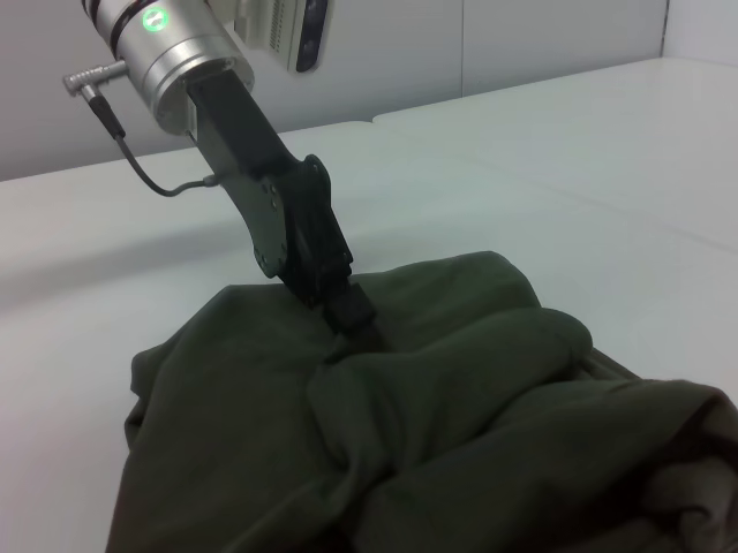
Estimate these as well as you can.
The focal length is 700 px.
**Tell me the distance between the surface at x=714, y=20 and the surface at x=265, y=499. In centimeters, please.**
The 3D distance between the surface at x=714, y=20 and the surface at x=265, y=499 comes to 110.9 cm.

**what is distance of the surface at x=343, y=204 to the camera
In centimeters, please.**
Looking through the camera, the surface at x=343, y=204 is about 64.6 cm away.

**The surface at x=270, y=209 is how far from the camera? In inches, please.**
The surface at x=270, y=209 appears at a camera distance of 14.1 in.

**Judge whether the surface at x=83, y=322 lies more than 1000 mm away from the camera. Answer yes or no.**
no

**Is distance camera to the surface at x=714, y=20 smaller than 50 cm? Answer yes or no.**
no

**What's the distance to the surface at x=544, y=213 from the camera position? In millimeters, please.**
The camera sees the surface at x=544, y=213 at a depth of 600 mm.

